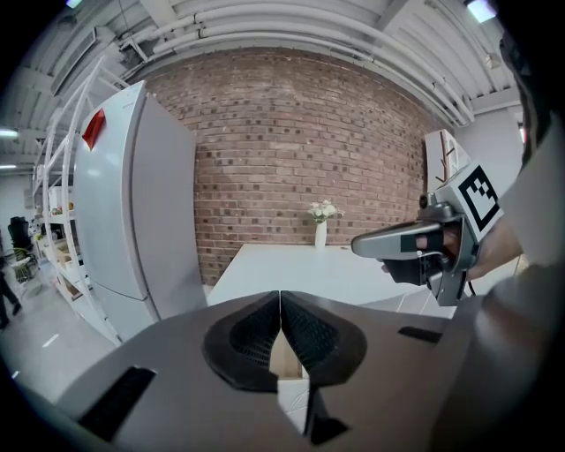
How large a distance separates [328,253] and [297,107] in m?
1.10

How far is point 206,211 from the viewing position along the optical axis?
2.932 ft

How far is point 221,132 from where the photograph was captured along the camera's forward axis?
0.80 m

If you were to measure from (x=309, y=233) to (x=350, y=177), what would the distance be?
54.0 cm

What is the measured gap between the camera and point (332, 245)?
40.25 inches

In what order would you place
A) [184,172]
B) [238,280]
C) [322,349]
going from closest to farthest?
[322,349], [238,280], [184,172]

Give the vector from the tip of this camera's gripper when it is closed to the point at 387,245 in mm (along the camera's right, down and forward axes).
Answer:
(113, -32, 18)

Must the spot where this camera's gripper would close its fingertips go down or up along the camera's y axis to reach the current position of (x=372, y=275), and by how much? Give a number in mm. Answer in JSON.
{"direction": "down", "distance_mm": 194}

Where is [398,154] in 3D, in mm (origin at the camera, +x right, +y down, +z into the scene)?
(1110, -696, 935)

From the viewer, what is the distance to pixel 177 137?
1.726 feet

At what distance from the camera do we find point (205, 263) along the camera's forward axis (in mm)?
970

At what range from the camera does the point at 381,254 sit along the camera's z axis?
0.13 meters

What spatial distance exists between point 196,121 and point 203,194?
0.59 m

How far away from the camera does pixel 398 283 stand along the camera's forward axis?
1.619ft

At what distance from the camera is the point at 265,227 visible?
0.95 meters

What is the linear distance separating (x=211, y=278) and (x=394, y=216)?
172.4cm

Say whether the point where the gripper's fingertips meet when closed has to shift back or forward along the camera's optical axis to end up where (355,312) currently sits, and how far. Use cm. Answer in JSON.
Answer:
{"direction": "back", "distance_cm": 4.8}

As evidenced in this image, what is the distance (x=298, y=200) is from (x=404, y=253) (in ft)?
2.79

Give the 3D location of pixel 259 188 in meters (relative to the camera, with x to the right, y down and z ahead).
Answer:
(-0.151, -0.267, 0.897)

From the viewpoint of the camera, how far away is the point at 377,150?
35.98 inches

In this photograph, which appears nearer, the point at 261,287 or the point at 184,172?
the point at 261,287

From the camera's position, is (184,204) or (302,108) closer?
(184,204)

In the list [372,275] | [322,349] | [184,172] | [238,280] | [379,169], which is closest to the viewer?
[322,349]

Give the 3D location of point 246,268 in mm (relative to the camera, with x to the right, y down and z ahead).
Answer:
(-170, 203, 618)

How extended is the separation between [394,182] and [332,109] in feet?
2.74

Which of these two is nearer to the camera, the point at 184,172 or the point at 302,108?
the point at 184,172

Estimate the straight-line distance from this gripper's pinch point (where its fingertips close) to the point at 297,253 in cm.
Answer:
74.0
